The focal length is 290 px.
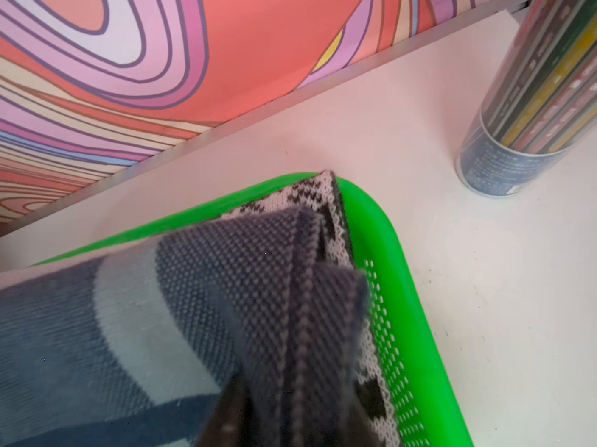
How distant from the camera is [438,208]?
0.899 ft

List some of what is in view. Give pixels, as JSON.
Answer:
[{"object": "houndstooth cloth", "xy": [308, 198]}]

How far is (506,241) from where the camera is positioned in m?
0.253

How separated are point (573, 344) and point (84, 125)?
520 millimetres

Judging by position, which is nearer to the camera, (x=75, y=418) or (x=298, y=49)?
(x=75, y=418)

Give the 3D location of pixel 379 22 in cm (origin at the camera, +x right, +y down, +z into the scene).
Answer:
(9.6, -22.4, 34.5)

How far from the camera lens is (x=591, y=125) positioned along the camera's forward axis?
0.173m

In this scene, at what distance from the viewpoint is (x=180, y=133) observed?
0.386 metres

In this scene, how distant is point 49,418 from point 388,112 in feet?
1.141

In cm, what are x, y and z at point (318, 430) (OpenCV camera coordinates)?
(0.5, 4.5, 6.6)

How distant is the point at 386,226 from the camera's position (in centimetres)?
17.9

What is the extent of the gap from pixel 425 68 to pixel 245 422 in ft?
1.204

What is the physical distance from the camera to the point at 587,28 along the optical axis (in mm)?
127

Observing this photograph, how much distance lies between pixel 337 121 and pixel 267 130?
0.084 meters

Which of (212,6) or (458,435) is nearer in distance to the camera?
(458,435)

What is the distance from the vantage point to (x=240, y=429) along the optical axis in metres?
0.068

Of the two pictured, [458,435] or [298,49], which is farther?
[298,49]

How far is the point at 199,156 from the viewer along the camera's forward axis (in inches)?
14.24
